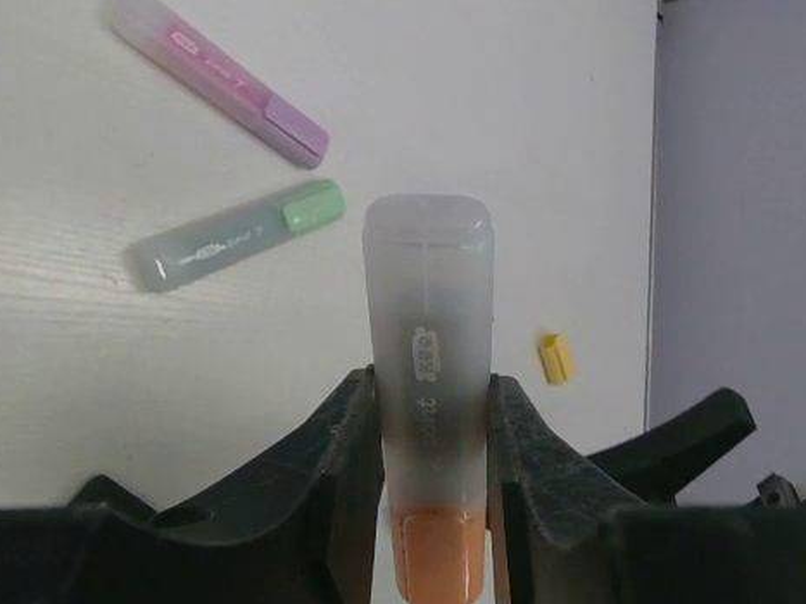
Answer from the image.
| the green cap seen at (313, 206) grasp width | 0.023 meters |
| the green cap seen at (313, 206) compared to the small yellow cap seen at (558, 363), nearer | the green cap |
